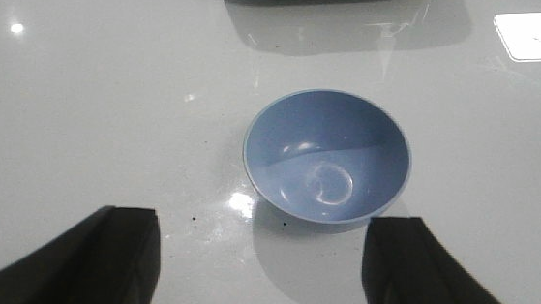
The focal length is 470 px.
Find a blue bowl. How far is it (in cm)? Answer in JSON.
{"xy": [327, 157], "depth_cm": 43.6}
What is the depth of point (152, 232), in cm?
10.6
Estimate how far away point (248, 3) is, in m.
0.591
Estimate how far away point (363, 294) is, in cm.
36.3
